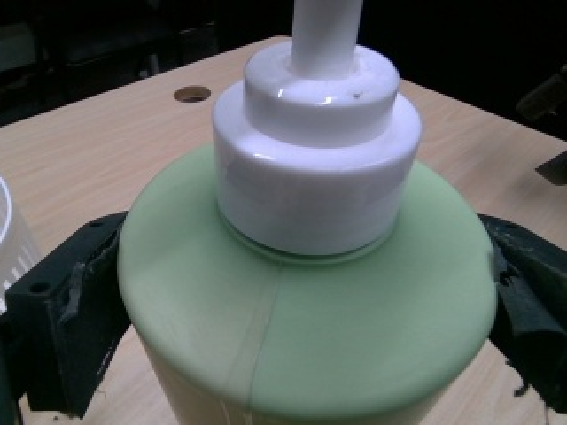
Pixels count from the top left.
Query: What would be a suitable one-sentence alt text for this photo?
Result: A green pump bottle with a white top sits between two black gripper fingers above a light wooden table.
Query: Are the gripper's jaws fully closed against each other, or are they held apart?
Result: Held apart
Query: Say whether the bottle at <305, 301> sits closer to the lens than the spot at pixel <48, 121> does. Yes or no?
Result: yes
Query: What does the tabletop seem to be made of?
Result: Wood or wood-look laminate
